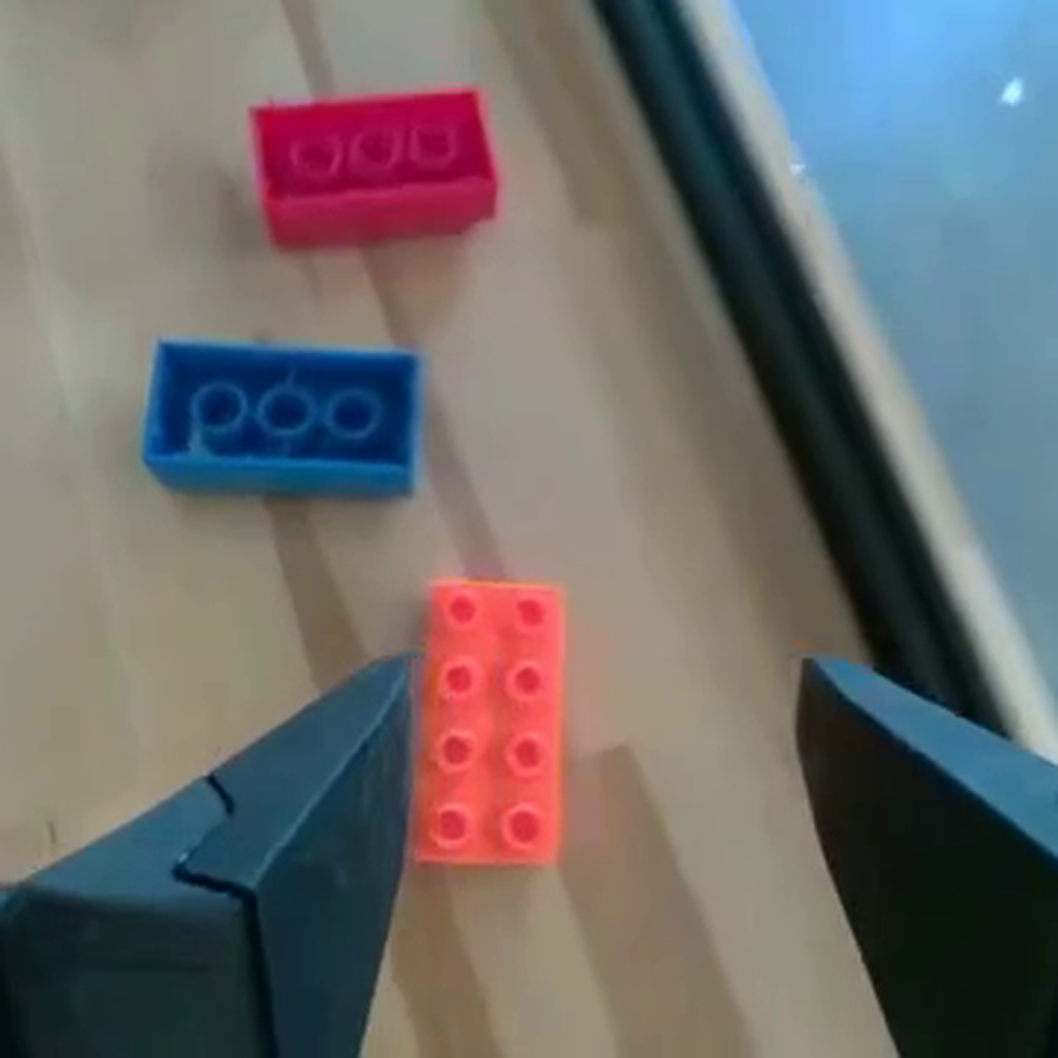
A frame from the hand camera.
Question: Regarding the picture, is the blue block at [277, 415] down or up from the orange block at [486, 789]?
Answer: Up

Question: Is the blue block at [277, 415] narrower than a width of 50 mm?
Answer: Yep

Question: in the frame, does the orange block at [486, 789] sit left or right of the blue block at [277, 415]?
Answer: Right

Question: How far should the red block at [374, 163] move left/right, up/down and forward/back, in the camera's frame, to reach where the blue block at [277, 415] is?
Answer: Left: 20 mm, down: 73 mm and back: 24 mm

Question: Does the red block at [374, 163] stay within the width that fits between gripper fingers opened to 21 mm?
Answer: Nope

